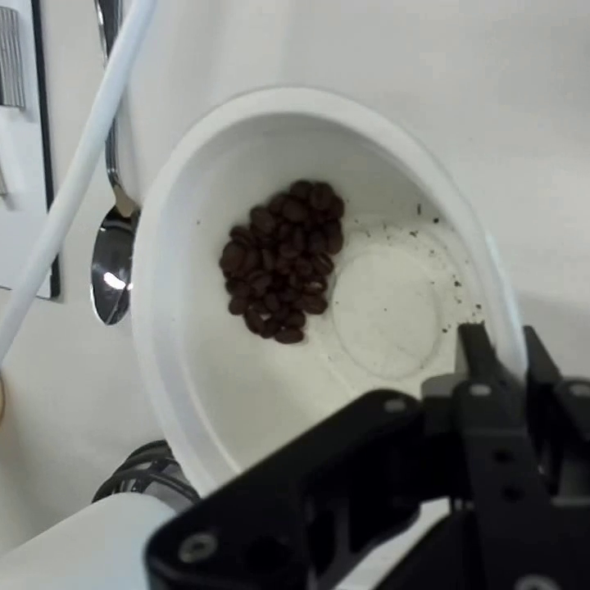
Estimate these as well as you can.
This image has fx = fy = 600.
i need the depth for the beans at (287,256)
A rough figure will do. Around 21cm.
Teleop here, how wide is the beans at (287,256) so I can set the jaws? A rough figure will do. Around 4cm.
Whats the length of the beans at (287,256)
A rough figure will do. Around 6cm.
